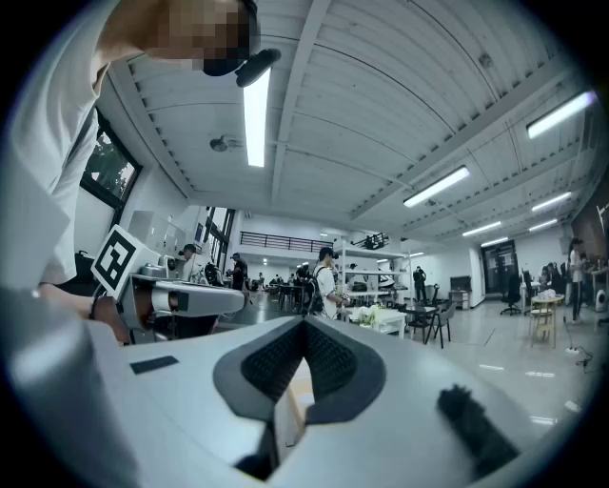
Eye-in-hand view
[request] Please report the distance between the lens and the spot at (195, 213). [cm] Round it.
[reply] approx. 290cm
[request] The spot at (208, 144) or the spot at (285, 214): which one is nearer the camera?
[reply] the spot at (208, 144)
[request] Depth reading at the spot at (196, 181), in cm? Round it.
[reply] approx. 226cm
[request] how far away is the spot at (242, 167) from the camera in this shot
[cm] Round it.
[reply] approx. 205cm
[request] Is the spot at (401, 271) nearer the camera than the spot at (337, 155), or is it the reverse?
[reply] the spot at (337, 155)
[request] Tell me how far it is between the spot at (196, 181) and the spot at (401, 271). [cm] Round it.
[reply] approx. 498cm
[request] How far is the spot at (195, 213) from the spot at (285, 214), in cm? Round it.
[reply] approx. 224cm
